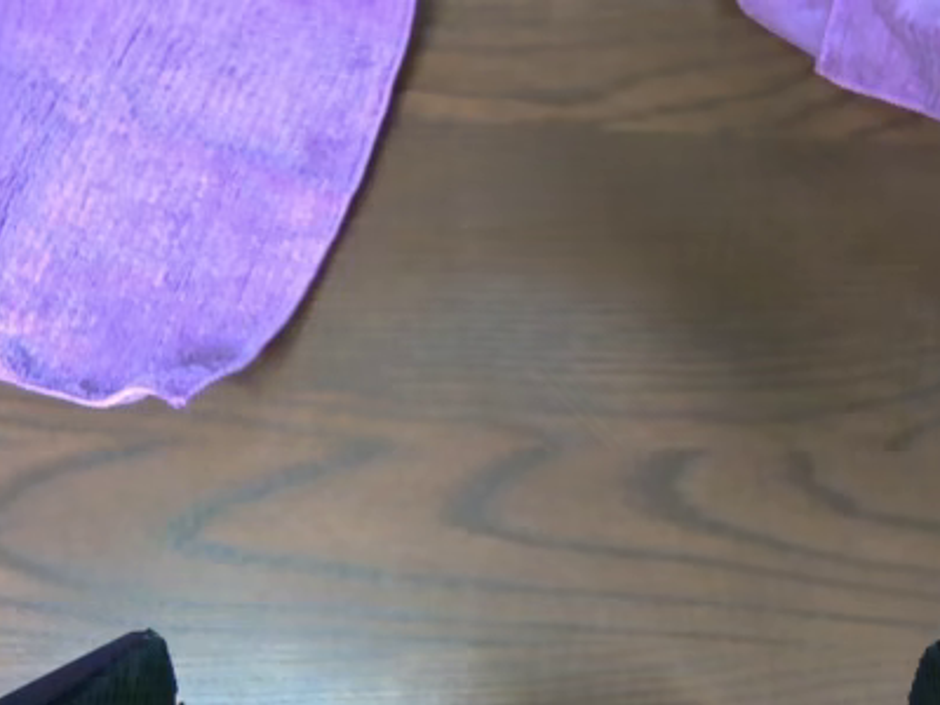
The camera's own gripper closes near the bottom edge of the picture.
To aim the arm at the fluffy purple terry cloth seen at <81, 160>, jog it 24.4 cm to the left and 3.0 cm up.
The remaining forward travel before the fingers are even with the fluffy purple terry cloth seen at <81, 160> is 34.8 cm.
